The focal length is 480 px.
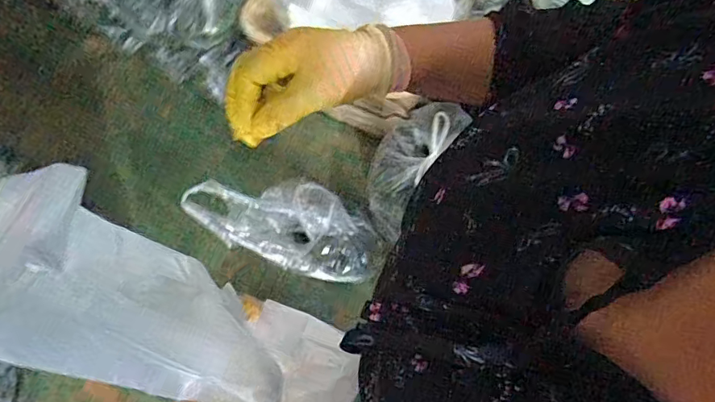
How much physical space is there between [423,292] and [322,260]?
100.2 centimetres

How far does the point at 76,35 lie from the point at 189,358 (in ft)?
5.35

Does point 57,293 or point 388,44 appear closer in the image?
point 57,293

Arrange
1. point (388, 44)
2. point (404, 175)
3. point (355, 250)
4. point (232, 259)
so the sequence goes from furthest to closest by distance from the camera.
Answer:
point (232, 259) > point (355, 250) > point (404, 175) > point (388, 44)

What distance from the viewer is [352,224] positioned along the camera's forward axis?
1326 millimetres

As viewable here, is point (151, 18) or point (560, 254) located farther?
point (151, 18)

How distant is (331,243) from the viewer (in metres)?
1.30

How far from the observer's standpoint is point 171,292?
39.8 centimetres

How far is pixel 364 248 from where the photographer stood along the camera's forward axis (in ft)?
4.34

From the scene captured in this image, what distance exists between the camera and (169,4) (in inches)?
48.62

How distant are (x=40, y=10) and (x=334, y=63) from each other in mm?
1572

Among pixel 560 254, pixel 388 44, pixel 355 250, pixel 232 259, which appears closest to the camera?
pixel 560 254

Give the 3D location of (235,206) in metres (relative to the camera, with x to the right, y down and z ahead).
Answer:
(-0.312, 0.015, 1.251)

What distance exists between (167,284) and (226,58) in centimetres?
103.1

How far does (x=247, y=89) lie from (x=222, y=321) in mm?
185

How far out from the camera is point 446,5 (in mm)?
1162

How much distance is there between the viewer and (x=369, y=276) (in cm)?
131.9

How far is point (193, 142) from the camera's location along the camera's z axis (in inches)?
61.10

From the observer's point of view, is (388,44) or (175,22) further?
(175,22)

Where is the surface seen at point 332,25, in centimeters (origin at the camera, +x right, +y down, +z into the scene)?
(-5.7, -40.9, 112.3)

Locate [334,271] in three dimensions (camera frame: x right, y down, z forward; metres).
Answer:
(-0.062, 0.192, 1.302)

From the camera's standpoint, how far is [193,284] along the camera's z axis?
0.44m

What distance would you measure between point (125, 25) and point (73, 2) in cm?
16.9
